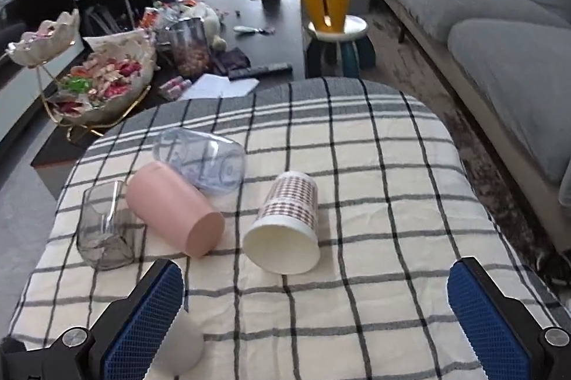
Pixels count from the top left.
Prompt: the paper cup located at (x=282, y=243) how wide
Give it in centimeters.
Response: 5.9 cm or so.

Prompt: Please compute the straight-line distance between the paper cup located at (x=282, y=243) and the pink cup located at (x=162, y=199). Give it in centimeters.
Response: The distance is about 13.9 cm.

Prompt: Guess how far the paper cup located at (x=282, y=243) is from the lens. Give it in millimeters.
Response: It's 323 mm away.

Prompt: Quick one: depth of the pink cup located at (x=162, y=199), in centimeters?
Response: Estimated at 35.4 cm.

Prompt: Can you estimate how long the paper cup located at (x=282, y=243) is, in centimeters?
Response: 10.0 cm, roughly.

